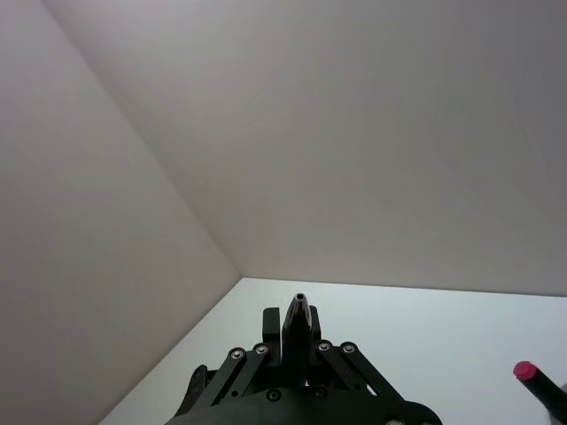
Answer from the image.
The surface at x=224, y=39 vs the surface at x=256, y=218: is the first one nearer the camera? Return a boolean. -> True
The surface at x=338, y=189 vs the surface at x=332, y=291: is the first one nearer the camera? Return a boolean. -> True
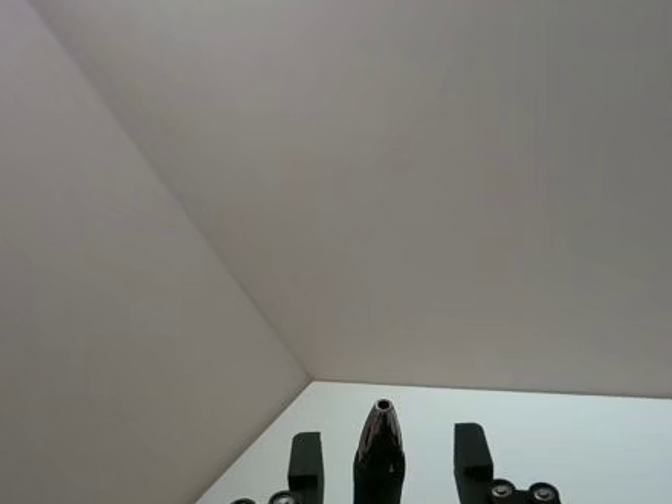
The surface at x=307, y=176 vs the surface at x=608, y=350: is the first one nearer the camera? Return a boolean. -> False
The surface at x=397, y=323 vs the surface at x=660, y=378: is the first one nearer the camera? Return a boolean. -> False
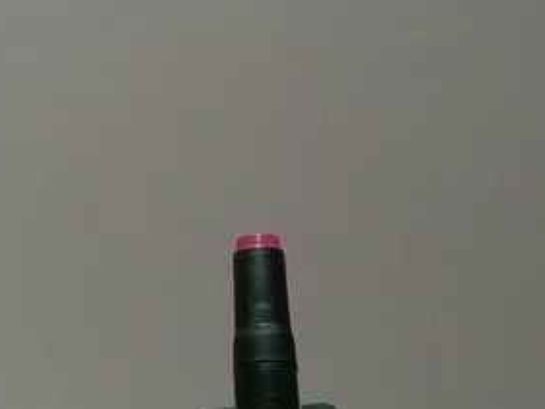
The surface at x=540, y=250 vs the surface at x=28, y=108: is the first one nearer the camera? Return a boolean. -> True
